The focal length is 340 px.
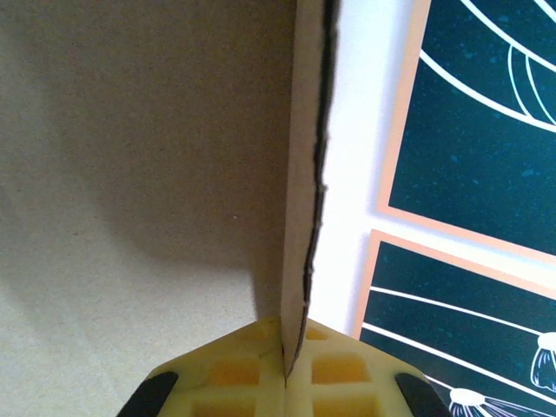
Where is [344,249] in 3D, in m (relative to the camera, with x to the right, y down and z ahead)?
(0.073, 0.042, 0.370)

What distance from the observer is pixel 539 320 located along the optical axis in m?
0.296

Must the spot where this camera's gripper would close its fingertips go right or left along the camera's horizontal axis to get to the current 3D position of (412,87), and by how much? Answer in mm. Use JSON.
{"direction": "right", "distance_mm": 97}

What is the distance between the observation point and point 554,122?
21.5 centimetres

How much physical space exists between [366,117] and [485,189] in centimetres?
10.6

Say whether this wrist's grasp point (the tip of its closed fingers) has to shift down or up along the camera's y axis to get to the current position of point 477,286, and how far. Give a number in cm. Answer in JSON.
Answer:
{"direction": "down", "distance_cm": 3.5}

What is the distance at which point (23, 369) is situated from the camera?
17.5 cm

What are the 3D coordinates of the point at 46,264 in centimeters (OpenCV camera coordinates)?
(-11.4, 2.7, 16.8)

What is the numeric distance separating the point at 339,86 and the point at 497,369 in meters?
0.330

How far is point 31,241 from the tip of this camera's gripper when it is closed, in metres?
0.134

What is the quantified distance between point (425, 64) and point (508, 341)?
27.2cm

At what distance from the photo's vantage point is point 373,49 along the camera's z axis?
24.5 centimetres

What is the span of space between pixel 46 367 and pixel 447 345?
368 mm

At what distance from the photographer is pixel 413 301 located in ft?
1.188

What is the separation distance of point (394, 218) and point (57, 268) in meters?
0.264

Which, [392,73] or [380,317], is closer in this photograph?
[392,73]

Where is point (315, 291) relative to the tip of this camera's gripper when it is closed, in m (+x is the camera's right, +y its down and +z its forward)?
(0.048, 0.068, 0.341)

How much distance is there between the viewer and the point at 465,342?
1.168ft

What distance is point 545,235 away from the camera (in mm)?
256

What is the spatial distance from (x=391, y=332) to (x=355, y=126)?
258mm

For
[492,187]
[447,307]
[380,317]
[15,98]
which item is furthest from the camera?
[380,317]

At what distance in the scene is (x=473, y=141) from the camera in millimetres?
246

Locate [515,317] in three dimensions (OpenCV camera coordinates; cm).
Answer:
(21.7, 9.7, 30.8)

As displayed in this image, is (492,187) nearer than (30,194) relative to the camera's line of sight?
No

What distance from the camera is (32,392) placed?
0.184m

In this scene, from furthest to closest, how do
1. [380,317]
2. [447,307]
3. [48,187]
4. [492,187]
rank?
[380,317], [447,307], [492,187], [48,187]

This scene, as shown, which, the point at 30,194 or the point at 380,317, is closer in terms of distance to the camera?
the point at 30,194
